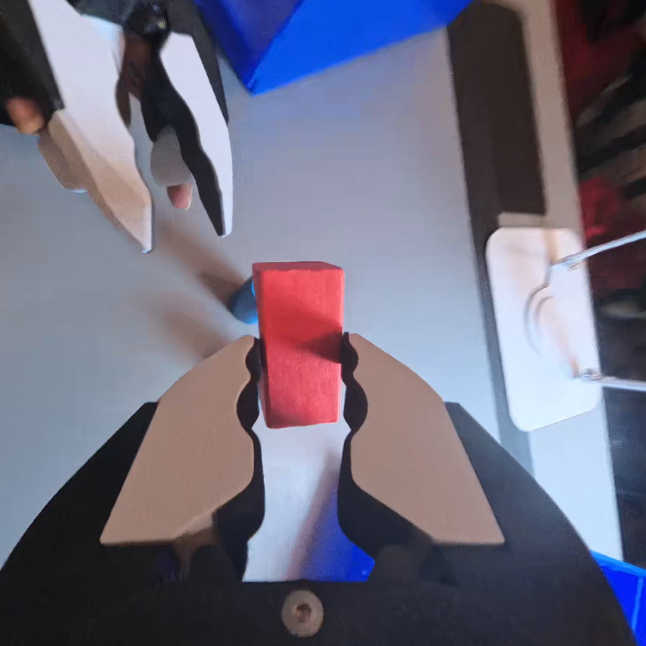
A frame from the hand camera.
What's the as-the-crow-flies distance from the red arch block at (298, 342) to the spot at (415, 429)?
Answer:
~5.7 cm
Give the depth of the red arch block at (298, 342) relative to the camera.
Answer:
~12.9 cm
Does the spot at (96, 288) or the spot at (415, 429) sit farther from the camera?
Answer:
the spot at (96, 288)
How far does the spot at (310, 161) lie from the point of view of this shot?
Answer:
~32.5 cm
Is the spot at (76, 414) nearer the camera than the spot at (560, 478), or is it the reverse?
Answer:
the spot at (76, 414)
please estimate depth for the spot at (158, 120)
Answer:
~20.5 cm
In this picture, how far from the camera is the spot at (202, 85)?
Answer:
~19.2 cm
